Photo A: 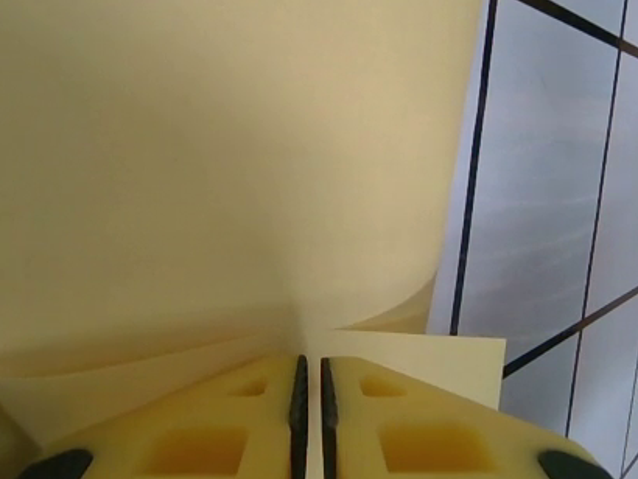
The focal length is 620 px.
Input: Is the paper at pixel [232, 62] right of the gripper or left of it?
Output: left
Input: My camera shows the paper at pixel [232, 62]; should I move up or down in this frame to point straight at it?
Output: up
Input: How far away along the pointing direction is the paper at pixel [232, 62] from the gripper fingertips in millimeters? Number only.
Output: 12
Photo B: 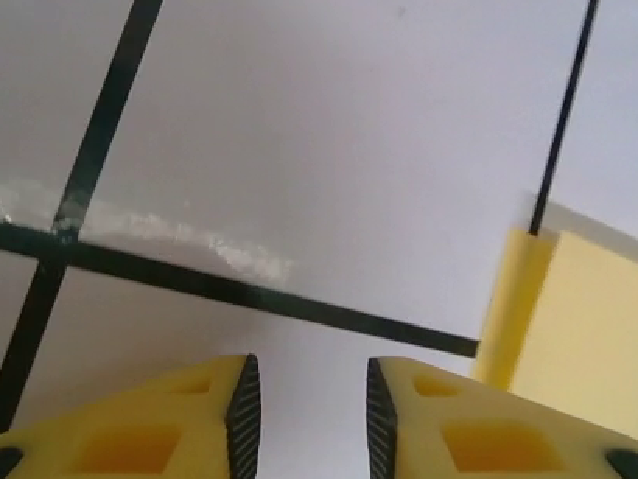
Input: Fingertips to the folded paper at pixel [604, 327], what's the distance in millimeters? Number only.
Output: 101
